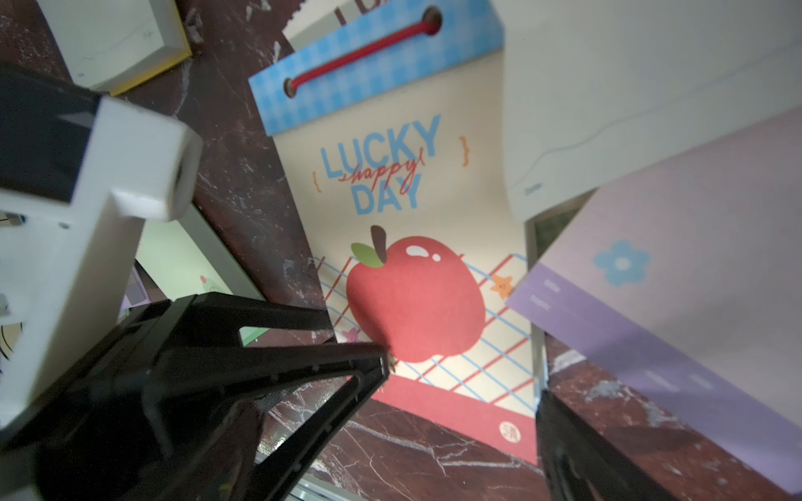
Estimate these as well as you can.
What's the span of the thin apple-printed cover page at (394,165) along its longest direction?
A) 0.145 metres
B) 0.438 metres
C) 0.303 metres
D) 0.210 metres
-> A)
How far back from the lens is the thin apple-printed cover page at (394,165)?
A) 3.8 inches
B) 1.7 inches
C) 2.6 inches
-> A)
